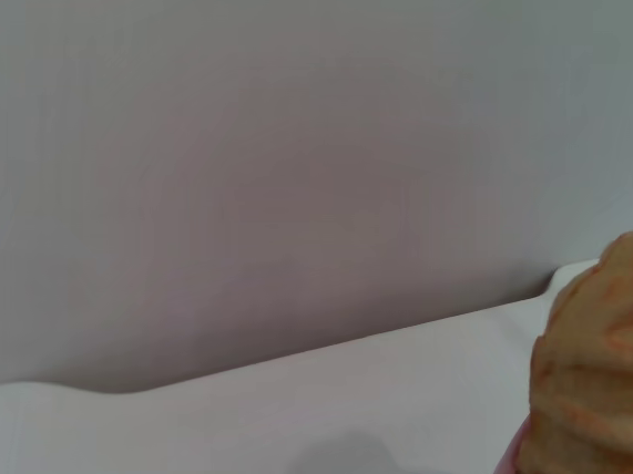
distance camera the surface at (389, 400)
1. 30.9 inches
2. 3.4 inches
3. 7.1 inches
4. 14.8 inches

4

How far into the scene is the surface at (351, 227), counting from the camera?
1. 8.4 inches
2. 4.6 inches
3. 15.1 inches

3

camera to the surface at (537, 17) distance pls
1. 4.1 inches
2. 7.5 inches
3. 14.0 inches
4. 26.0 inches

3

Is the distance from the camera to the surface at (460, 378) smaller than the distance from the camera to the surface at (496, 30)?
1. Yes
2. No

2

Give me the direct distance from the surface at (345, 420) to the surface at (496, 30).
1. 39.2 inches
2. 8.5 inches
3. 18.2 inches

2

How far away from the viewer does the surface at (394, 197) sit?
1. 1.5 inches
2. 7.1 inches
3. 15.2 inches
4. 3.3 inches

3

